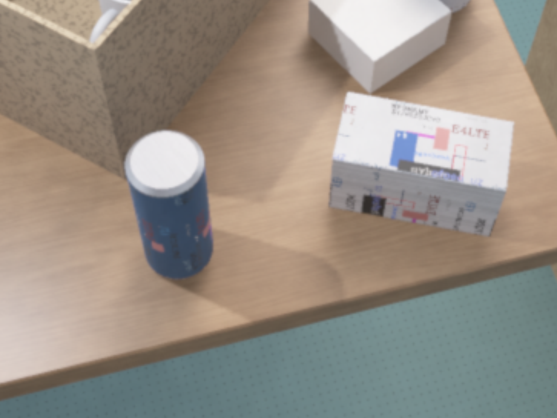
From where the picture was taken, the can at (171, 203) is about 71.0 cm away.
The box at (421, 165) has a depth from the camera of 78.0 cm.
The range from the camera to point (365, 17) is 88.5 cm.
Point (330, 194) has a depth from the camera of 82.8 cm.
